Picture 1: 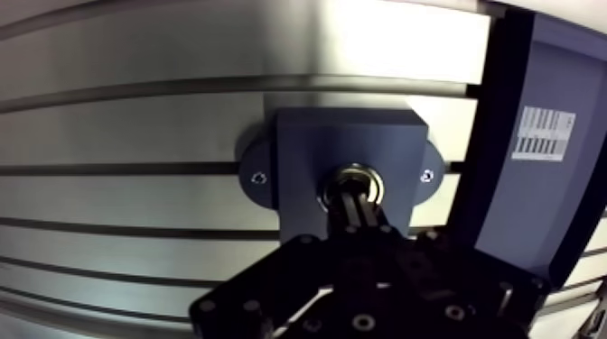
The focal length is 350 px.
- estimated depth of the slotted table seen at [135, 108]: 18 cm
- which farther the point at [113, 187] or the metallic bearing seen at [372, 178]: the point at [113, 187]
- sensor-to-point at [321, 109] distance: 17 cm
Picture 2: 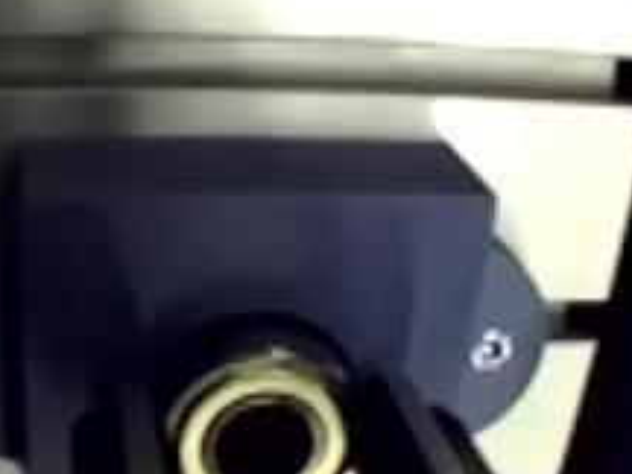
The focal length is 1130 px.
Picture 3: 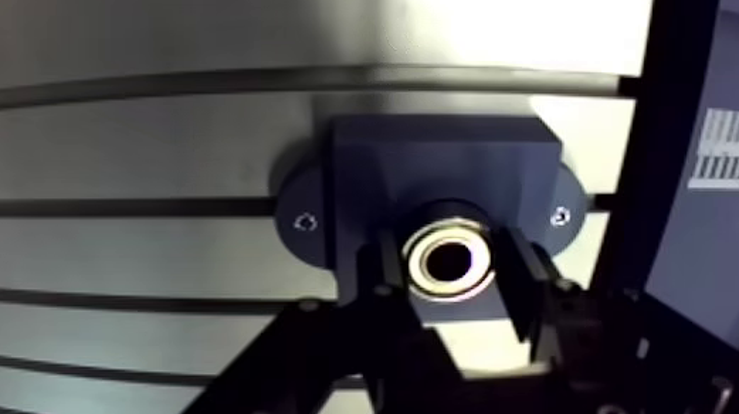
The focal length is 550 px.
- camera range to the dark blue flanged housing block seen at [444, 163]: 17 cm
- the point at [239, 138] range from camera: 19 cm
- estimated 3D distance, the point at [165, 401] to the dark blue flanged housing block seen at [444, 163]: 20 cm
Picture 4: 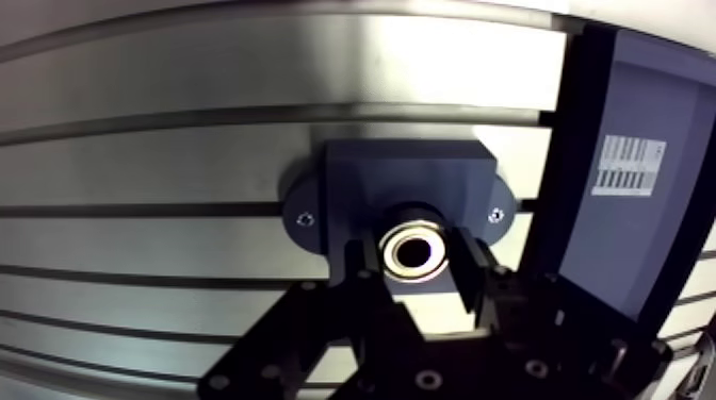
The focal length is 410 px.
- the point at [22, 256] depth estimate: 22 cm
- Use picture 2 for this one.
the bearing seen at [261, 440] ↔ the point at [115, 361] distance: 3 cm
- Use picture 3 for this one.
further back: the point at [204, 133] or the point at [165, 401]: the point at [165, 401]
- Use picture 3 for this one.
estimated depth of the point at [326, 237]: 19 cm
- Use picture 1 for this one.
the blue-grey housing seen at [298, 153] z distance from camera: 17 cm
